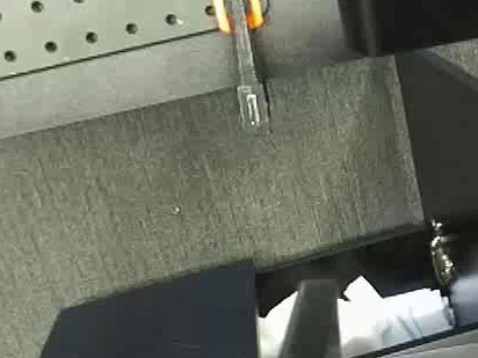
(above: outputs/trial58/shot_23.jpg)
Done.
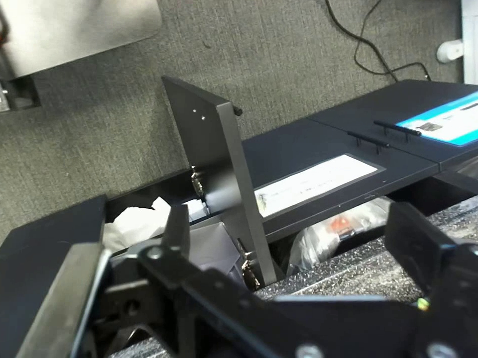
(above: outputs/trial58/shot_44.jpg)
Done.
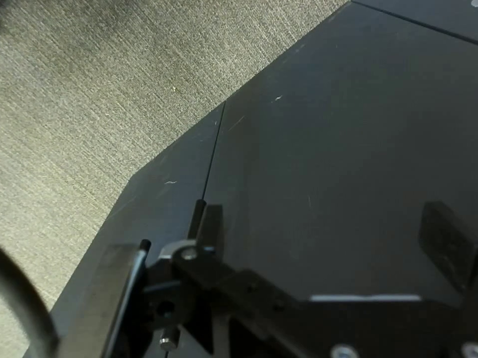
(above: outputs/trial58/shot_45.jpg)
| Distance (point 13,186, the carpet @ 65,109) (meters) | 0.3 |
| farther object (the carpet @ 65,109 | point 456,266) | carpet @ 65,109 |
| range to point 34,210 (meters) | 1.2 |
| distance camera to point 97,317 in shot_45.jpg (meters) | 0.1 |
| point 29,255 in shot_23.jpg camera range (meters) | 1.6 |
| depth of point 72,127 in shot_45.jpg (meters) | 1.0 |
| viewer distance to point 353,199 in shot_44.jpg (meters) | 0.7 |
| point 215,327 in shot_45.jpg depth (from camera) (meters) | 0.1 |
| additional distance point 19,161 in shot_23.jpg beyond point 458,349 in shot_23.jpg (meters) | 0.4 |
